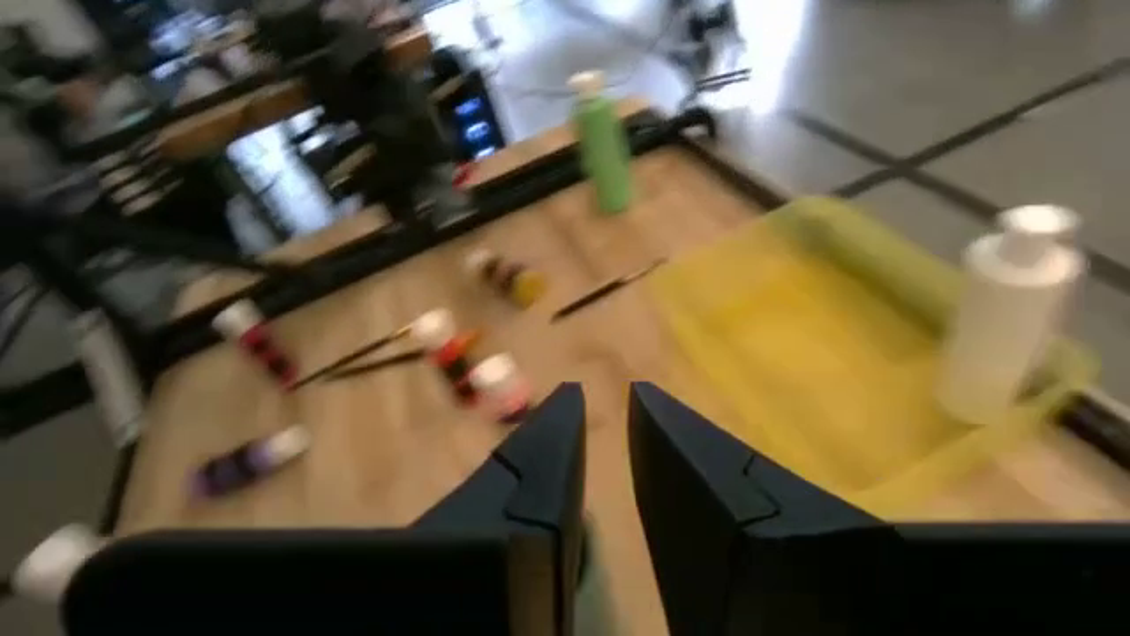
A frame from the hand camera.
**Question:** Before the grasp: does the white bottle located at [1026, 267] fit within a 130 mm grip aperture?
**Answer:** yep

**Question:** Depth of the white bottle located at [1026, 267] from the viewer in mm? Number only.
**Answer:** 312

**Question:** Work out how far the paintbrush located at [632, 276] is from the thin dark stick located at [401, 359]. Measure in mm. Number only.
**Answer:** 259

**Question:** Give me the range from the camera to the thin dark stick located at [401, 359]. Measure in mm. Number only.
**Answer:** 607

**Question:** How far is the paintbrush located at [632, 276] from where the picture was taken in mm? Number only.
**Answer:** 606

